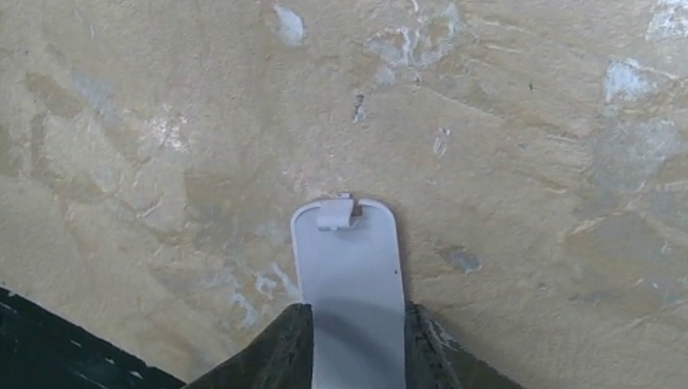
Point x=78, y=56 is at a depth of 164 mm.
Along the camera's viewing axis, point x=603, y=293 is 136 mm out.
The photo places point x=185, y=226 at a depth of 166 mm.
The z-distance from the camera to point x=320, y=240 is 153 mm.
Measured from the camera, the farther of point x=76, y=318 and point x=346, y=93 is point x=76, y=318.
